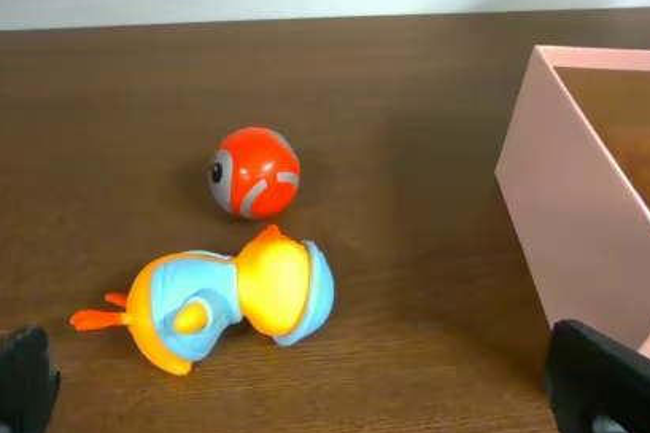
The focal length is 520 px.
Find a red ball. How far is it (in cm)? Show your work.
Location: (256, 164)
Edges: (255, 128), (255, 217)
Size in the image = 217 − 128 = 89 px
Actual size ≈ 5.6 cm
Distance = focal length × actual size / size in the image = 520 × 5.6 / 89 = 32.7 cm
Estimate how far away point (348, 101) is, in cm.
46.3
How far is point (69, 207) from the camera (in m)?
0.350
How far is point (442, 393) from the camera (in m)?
0.251
